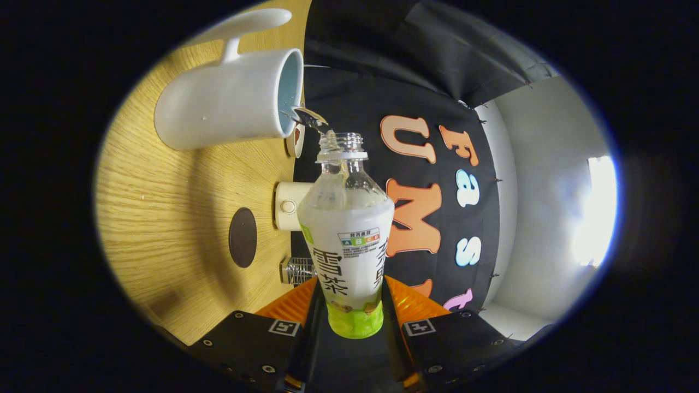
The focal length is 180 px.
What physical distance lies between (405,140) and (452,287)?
87.2cm

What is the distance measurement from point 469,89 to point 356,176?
1267mm

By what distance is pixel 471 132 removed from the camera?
0.871 m

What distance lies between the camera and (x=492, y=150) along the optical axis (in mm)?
933

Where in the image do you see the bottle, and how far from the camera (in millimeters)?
(348, 240), 84 millimeters

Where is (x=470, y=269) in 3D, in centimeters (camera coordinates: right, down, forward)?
(64.3, 41.6, 76.9)

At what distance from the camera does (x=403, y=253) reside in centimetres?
66.4

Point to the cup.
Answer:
[229,103]

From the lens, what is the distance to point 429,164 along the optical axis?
746mm

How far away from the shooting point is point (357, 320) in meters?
0.110

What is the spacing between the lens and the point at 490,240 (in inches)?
32.82

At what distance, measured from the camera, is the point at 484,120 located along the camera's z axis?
954 mm

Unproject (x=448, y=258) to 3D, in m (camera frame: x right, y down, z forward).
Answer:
(0.445, 0.297, 0.725)

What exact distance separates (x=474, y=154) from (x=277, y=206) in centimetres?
106.9

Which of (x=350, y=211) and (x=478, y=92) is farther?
(x=478, y=92)

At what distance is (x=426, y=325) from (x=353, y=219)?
0.073 meters

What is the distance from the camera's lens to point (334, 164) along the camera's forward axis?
0.293 feet

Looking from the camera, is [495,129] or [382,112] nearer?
[382,112]
